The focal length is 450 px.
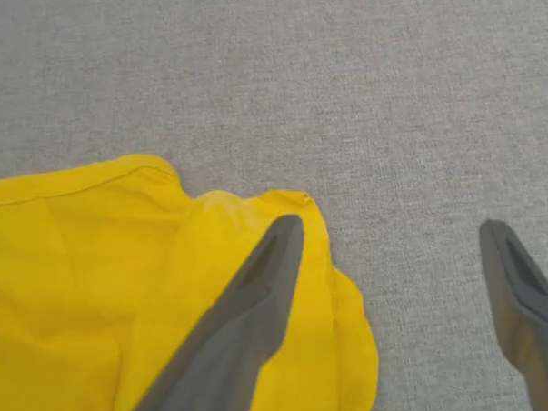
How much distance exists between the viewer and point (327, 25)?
8.96 inches

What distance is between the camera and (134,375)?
0.535ft

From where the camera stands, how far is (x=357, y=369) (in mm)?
158

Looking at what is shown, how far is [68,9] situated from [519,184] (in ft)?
0.827

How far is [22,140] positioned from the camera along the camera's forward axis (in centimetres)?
23.0

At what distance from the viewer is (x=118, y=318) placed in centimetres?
18.1

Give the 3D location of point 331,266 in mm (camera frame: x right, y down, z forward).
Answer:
(22, 24, 172)

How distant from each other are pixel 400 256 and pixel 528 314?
0.327 feet

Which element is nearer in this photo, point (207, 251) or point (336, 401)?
point (336, 401)

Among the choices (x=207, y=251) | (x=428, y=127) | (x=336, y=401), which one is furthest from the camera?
(x=428, y=127)

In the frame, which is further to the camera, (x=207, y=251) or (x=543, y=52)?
(x=543, y=52)

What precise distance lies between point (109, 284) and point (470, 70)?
182mm

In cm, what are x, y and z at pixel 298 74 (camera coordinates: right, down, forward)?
(1.2, -6.3, 21.7)

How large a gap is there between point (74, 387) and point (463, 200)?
159 millimetres

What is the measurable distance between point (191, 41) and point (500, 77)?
156 mm

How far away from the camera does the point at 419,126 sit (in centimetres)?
19.4

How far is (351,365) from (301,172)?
81 mm

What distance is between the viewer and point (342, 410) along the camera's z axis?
15.4 cm

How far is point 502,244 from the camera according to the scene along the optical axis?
9.0 cm

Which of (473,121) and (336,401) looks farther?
(473,121)

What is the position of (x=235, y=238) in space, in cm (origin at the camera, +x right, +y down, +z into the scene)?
(-1.3, 1.2, 16.9)

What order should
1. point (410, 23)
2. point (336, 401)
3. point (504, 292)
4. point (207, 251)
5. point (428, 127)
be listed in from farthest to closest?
point (410, 23), point (428, 127), point (207, 251), point (336, 401), point (504, 292)

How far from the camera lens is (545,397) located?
2.57 inches
